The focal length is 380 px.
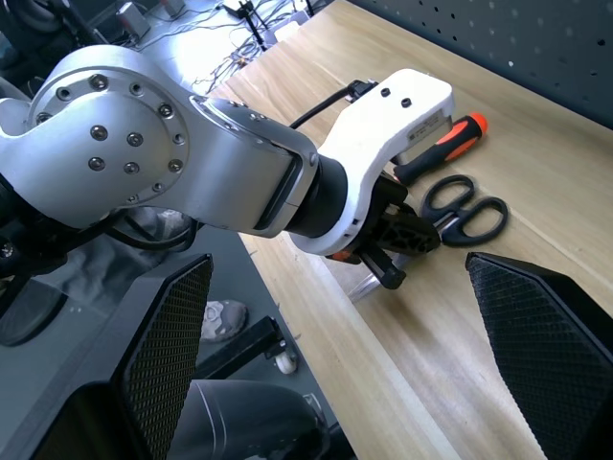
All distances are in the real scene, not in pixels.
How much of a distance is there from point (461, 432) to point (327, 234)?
0.15 m

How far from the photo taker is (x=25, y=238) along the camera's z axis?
0.16 meters

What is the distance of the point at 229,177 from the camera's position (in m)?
0.17

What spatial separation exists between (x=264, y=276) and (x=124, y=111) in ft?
0.74

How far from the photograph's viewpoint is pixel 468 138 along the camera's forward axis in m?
0.32

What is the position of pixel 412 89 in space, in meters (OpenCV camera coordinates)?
(0.060, -0.077, 0.205)

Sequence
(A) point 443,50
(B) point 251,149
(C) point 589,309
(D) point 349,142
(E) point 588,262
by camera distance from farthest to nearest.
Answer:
(A) point 443,50 → (E) point 588,262 → (D) point 349,142 → (B) point 251,149 → (C) point 589,309

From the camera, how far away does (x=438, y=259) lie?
28.9cm

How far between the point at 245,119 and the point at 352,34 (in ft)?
1.28

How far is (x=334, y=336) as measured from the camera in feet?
0.96

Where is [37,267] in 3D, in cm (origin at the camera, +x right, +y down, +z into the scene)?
(-12.0, 1.7, 17.0)

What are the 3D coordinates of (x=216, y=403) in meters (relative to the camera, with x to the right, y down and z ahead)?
(-0.091, 0.184, 0.398)

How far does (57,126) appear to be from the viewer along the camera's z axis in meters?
0.14

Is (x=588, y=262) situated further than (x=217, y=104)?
Yes

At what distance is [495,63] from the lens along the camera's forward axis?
1.165 feet

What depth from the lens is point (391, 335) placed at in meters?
0.27

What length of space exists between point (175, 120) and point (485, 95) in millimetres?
309

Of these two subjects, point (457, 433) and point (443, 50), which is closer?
point (457, 433)

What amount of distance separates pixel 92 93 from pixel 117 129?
0.049 feet

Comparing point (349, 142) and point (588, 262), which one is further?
point (588, 262)

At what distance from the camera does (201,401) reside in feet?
1.27

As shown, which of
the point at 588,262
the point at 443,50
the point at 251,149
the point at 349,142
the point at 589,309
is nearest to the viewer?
the point at 589,309

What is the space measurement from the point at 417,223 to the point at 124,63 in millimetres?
193
